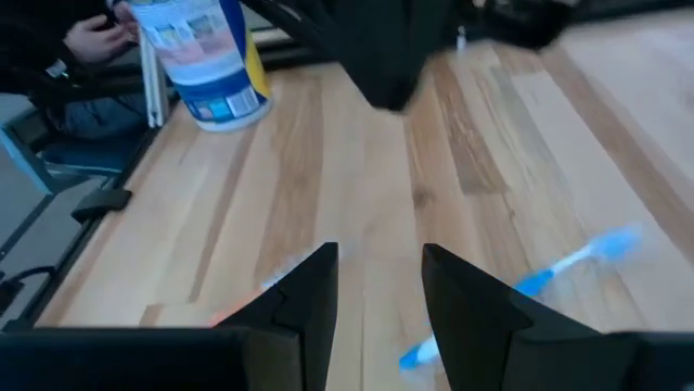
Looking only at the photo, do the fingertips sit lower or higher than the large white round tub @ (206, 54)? lower
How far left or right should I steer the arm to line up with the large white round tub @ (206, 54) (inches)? 6.3 in left
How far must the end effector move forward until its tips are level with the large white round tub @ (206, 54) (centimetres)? about 30.4 cm
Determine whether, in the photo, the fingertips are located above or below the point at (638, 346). above
